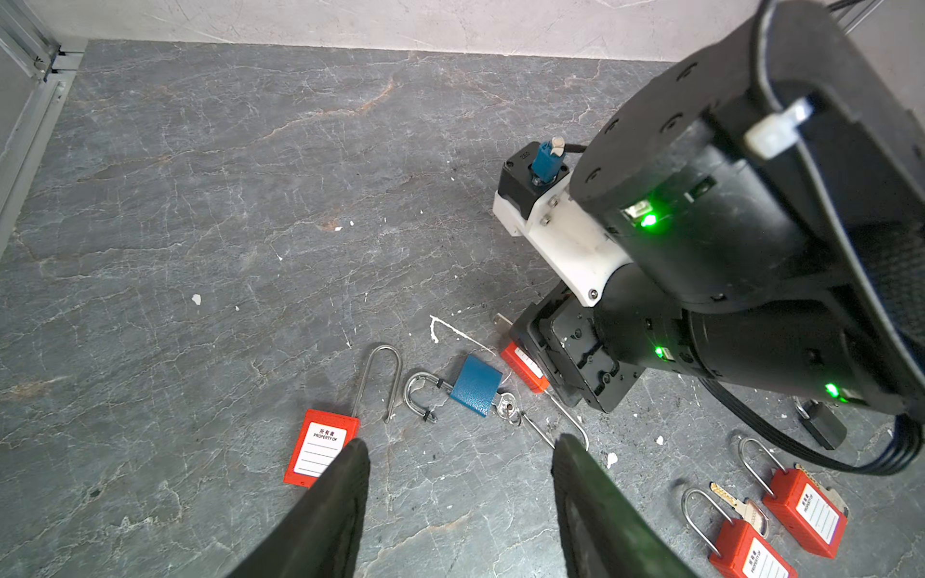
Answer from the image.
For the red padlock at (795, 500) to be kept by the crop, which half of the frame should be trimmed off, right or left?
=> left
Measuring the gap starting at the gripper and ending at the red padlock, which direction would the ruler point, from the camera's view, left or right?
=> right
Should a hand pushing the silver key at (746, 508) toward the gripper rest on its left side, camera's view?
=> no
